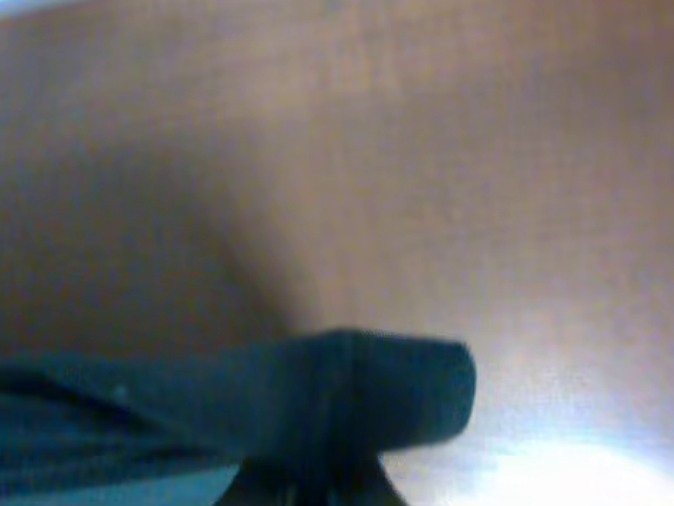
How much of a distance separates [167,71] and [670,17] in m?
0.377

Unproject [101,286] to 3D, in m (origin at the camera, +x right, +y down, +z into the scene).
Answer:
(-0.182, 0.026, 0.350)

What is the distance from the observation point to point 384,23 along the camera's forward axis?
14.24 inches

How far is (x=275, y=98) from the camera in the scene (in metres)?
0.360

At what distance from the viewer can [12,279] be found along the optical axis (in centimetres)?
35.7

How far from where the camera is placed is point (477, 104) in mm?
346

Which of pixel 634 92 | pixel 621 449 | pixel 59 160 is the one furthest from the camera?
pixel 59 160

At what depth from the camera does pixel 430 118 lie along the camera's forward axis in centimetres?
34.7

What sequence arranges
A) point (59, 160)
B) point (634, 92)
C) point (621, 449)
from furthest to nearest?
point (59, 160) → point (634, 92) → point (621, 449)

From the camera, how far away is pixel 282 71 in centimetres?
36.3

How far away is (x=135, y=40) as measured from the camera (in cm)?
37.9

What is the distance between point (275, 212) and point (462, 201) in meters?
0.135

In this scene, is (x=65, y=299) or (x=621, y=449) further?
(x=65, y=299)

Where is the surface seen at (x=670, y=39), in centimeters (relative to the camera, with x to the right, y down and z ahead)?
(23.6, -15.1, 34.1)

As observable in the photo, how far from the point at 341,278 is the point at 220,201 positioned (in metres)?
0.109

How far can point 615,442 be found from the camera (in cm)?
30.5

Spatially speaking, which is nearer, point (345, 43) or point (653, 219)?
point (653, 219)

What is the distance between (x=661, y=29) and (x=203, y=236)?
363 mm

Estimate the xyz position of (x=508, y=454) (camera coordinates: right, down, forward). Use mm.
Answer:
(111, 132, 309)

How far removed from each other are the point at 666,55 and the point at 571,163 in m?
0.103

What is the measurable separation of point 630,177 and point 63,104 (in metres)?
0.438

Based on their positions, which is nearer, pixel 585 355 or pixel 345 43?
pixel 585 355

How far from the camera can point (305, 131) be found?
35.4 centimetres
